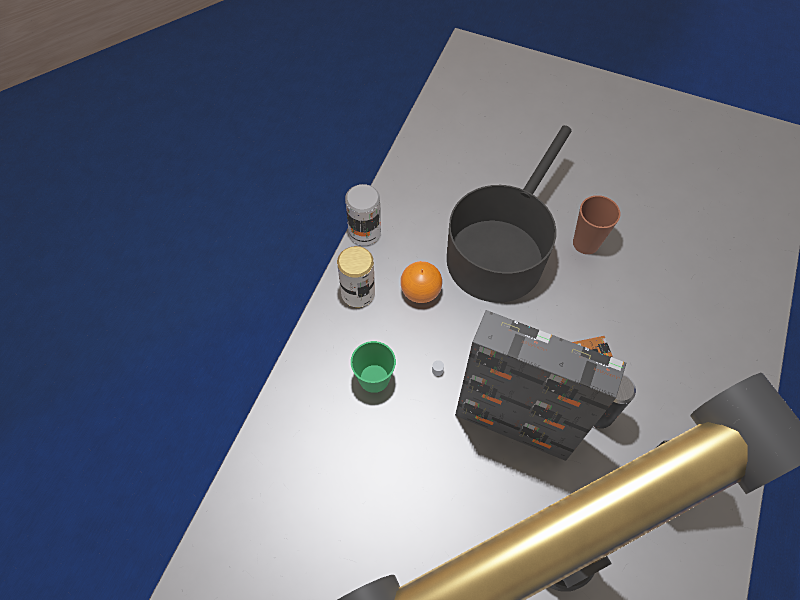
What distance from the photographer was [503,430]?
119.3 centimetres

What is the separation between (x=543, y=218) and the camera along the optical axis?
4.376 ft

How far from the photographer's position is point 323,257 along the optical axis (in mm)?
2471

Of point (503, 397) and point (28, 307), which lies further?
point (28, 307)

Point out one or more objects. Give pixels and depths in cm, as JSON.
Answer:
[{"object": "can", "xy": [363, 214], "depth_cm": 130.2}, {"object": "box", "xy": [536, 385], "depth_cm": 99.2}]

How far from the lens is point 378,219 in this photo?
4.420ft

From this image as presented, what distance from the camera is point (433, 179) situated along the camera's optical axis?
1484mm

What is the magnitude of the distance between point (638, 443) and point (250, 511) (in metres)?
0.676

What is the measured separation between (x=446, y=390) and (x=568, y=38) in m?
2.297

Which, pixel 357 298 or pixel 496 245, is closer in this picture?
pixel 357 298

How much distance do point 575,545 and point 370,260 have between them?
2.434ft

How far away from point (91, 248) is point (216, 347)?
63.1 cm

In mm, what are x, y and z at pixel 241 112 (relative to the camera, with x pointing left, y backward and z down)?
(642, -2799, -760)

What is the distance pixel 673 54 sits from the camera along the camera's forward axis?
117.42 inches

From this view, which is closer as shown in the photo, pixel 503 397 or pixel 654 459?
pixel 654 459

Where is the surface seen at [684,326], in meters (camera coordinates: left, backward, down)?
(-0.543, -1.320, 0.051)

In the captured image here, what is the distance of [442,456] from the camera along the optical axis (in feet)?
3.919

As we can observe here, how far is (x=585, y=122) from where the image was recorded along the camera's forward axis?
156.6cm
